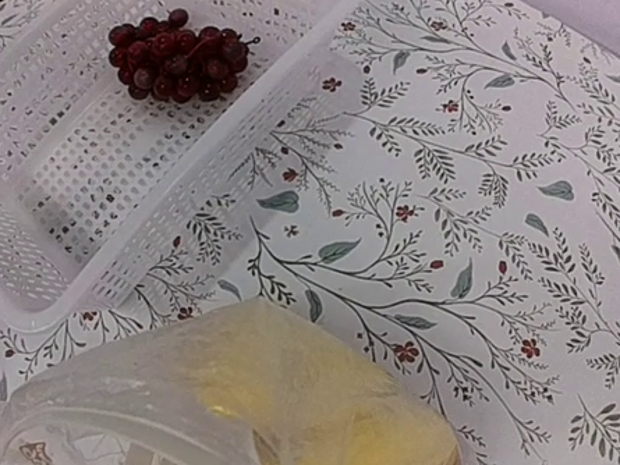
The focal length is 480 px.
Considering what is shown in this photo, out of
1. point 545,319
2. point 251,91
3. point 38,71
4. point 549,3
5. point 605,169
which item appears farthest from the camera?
point 549,3

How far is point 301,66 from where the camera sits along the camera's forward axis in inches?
11.93

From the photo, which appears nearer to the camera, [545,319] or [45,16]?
[545,319]

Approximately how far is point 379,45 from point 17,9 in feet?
1.78

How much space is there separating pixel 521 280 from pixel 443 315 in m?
0.07

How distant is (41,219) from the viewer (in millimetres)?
393

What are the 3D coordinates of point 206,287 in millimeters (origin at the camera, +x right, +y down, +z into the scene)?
(-78, 41, 351)

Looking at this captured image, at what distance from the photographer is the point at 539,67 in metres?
0.40

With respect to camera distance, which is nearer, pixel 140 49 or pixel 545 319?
pixel 545 319

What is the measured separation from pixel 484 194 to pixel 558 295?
0.320ft

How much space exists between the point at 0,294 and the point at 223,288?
0.529 ft

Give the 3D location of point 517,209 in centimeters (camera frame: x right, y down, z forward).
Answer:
(16.2, -2.0, 34.7)

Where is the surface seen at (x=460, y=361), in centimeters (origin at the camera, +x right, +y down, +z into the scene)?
(10.4, 8.8, 30.7)

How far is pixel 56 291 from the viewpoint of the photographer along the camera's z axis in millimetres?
316

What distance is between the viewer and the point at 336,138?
391mm

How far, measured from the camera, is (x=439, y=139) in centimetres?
38.0

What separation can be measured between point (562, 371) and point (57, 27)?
51.4cm

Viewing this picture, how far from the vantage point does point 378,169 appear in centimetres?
37.5

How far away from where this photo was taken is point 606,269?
1.046 ft

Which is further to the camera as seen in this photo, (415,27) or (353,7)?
(415,27)

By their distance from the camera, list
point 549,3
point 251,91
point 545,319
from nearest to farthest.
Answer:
1. point 251,91
2. point 545,319
3. point 549,3

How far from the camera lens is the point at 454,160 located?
37.0 cm

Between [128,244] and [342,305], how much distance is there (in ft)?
0.50
